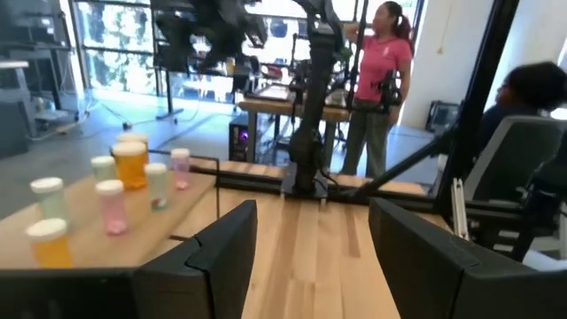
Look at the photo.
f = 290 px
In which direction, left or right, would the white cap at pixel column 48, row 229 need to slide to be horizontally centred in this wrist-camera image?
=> Right
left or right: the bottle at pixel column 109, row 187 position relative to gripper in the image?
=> Left
